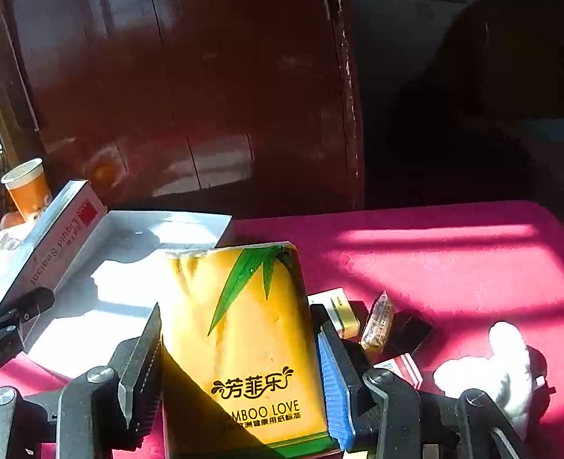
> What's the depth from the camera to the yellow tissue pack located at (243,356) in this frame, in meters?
Around 0.093 meters
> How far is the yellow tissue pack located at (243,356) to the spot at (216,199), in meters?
Around 0.462 meters
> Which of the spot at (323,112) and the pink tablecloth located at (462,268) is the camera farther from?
The spot at (323,112)
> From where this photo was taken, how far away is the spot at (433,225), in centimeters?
Around 46.3 centimeters
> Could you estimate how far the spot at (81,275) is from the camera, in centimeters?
Around 46.4 centimeters
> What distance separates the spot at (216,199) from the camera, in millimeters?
Around 538 millimeters
